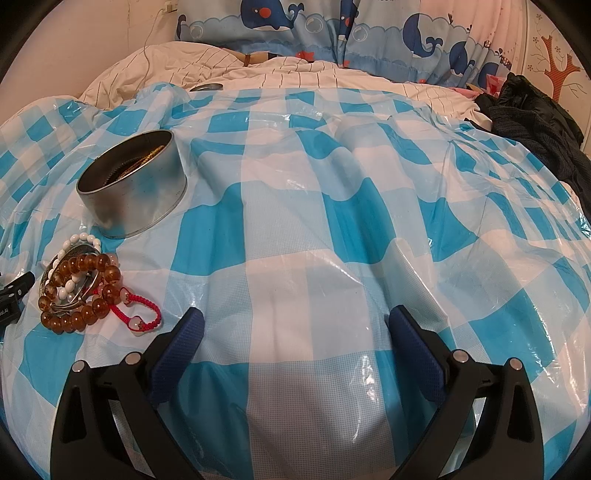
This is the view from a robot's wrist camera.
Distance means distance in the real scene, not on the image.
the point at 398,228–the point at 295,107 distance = 22.2 centimeters
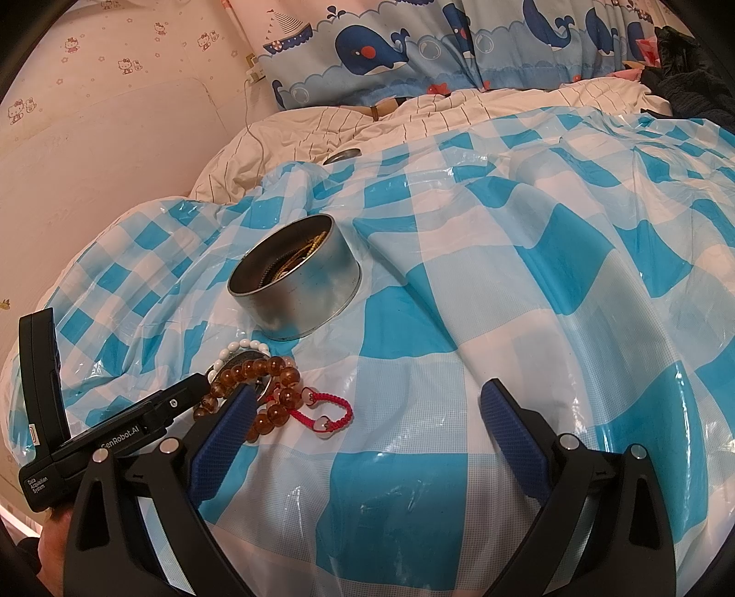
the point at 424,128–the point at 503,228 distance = 43.9 centimeters
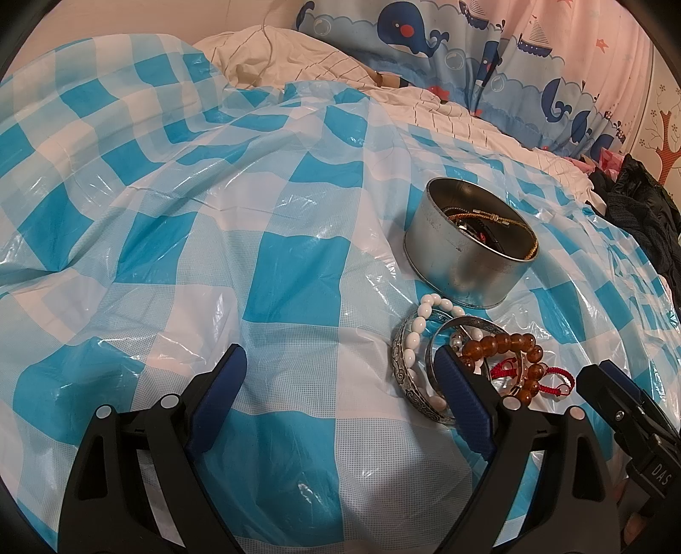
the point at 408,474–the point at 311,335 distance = 8.0 centimeters
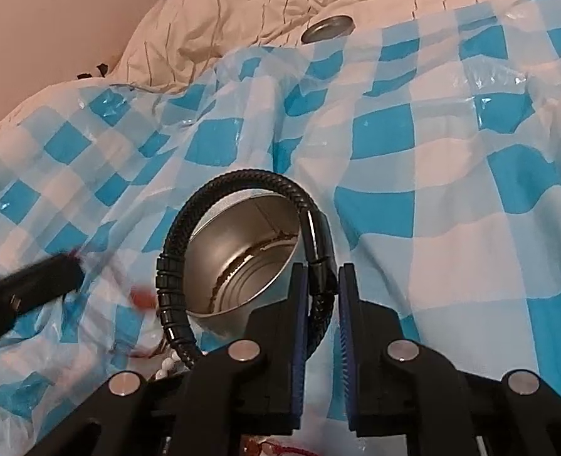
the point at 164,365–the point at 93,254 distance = 16.4 centimeters
